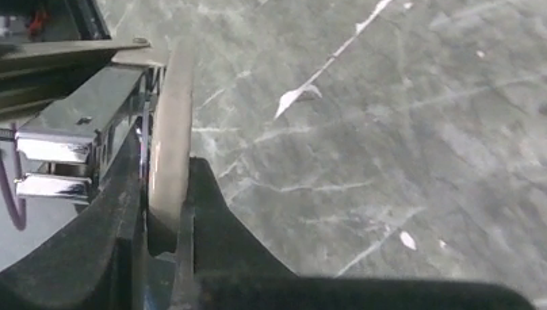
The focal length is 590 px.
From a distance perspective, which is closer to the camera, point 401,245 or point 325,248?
point 401,245

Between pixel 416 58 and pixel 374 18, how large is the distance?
0.088 feet

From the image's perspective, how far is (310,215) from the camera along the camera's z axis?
0.296 metres

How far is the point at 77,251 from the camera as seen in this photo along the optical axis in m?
0.083

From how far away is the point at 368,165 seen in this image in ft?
0.878

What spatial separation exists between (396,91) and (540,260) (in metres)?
0.082

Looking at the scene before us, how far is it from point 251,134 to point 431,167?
0.344ft

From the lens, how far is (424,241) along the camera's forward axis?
253 mm

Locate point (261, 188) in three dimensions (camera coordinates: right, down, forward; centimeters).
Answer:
(-0.7, 1.7, 31.8)

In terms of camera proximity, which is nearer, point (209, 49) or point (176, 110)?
point (176, 110)

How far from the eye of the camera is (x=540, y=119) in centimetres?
21.5

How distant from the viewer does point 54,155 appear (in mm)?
124

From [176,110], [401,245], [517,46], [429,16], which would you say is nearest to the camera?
[176,110]

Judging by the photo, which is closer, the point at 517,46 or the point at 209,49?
the point at 517,46

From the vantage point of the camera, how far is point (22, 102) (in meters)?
0.174

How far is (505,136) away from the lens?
0.737ft

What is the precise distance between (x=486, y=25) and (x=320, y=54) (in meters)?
0.080

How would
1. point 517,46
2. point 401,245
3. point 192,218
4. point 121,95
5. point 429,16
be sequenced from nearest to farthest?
point 192,218 < point 121,95 < point 517,46 < point 429,16 < point 401,245

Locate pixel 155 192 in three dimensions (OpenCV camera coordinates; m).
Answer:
(-0.022, 0.007, 0.109)

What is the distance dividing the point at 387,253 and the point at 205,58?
0.498 feet

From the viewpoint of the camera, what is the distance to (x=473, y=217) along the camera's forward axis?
23.7 centimetres

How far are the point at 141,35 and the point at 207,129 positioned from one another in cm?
9.2

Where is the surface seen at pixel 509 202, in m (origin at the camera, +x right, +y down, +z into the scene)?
(0.084, 0.016, 0.227)
